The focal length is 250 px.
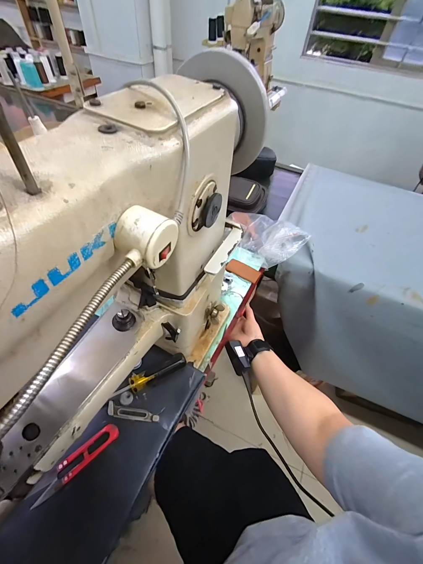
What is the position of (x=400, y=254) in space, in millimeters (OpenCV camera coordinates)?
(848, -124, 1132)

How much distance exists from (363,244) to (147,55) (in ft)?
7.466

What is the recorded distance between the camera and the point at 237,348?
1.763 feet

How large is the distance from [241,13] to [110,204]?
1.520 m

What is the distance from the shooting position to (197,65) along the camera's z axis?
0.915 feet

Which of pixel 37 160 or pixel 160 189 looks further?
pixel 160 189

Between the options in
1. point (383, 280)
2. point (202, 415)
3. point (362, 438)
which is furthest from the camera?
point (383, 280)

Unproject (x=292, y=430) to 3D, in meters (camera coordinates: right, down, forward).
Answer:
(0.127, 0.233, 0.395)

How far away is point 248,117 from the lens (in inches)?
11.78

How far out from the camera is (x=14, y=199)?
0.399 feet

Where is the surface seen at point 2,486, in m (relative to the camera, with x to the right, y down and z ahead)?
(-0.184, 0.181, 0.222)

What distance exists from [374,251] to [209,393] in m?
1.039

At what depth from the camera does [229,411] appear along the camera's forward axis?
1.127m

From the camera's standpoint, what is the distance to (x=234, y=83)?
28.2cm

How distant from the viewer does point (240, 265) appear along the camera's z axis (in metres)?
0.619

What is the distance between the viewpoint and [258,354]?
531 mm

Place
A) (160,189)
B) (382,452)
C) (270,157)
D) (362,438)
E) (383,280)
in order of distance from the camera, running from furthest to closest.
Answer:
(383,280), (270,157), (362,438), (382,452), (160,189)

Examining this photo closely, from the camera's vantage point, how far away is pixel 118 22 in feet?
6.510

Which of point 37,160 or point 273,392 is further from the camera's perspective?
point 273,392

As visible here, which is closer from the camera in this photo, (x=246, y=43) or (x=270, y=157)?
(x=270, y=157)

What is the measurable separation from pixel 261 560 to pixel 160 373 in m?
0.297

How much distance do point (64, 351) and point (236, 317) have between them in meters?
0.444

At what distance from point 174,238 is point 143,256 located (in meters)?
0.032
